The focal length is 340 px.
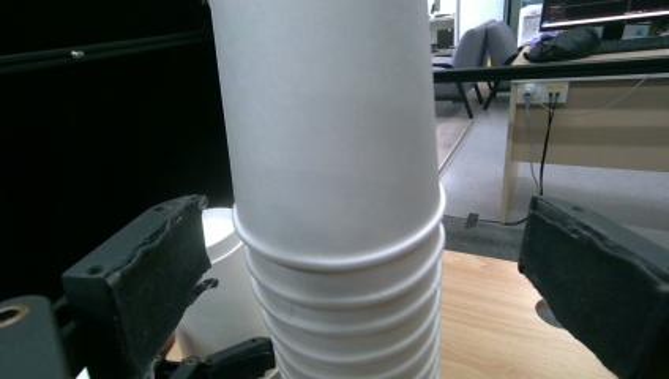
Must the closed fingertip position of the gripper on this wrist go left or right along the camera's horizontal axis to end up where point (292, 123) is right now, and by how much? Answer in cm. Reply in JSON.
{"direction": "left", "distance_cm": 2.1}

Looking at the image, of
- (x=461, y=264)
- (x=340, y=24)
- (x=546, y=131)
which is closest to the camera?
(x=340, y=24)

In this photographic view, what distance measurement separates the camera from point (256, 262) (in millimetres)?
131

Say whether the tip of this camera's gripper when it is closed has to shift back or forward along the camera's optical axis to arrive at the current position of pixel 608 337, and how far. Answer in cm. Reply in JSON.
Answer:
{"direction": "back", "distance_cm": 4.5}

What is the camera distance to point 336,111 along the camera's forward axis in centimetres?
9.9

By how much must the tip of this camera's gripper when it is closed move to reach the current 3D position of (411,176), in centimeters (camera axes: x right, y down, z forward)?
(1.7, -1.1, 0.1)

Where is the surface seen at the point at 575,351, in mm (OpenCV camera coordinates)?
(263, 176, 370)

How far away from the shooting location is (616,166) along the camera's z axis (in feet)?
4.386

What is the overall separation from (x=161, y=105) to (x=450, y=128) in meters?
2.452

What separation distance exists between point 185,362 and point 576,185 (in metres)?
2.209

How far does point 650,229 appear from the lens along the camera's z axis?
58.51 inches

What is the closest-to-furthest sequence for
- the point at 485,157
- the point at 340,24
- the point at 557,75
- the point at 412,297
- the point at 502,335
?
the point at 340,24 < the point at 412,297 < the point at 502,335 < the point at 557,75 < the point at 485,157

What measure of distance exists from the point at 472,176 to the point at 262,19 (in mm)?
2242

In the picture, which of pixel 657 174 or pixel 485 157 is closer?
pixel 657 174

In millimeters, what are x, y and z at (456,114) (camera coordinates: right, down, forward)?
(1192, -721, 3306)

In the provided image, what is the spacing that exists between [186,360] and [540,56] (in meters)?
1.542

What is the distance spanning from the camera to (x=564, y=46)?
1280 mm

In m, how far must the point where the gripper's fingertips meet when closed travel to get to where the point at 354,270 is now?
0.021

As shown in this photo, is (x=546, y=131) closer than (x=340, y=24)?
No

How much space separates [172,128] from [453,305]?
107.0 centimetres

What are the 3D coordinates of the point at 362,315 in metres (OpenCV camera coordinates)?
(0.010, 0.045, 0.124)

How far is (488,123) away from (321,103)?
3190 millimetres

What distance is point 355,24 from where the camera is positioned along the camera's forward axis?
0.093 meters

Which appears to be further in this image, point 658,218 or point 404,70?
point 658,218

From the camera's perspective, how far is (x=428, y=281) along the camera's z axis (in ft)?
0.434

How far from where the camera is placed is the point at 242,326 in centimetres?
23.0

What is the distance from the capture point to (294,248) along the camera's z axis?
0.378 ft
